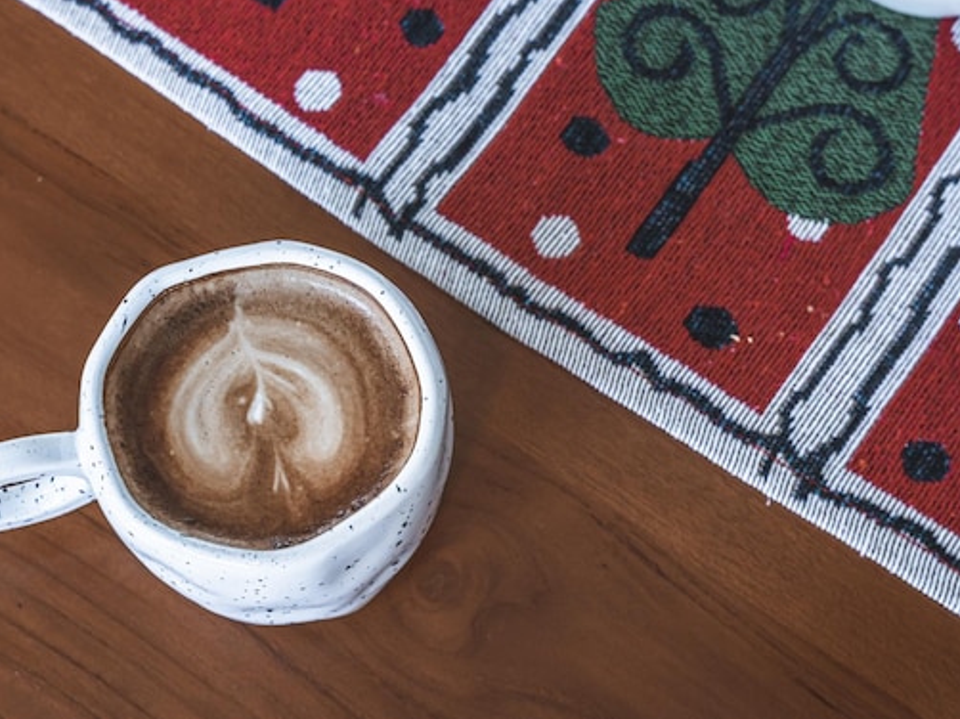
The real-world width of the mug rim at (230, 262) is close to 84 mm.
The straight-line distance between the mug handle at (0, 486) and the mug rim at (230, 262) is 74 mm.
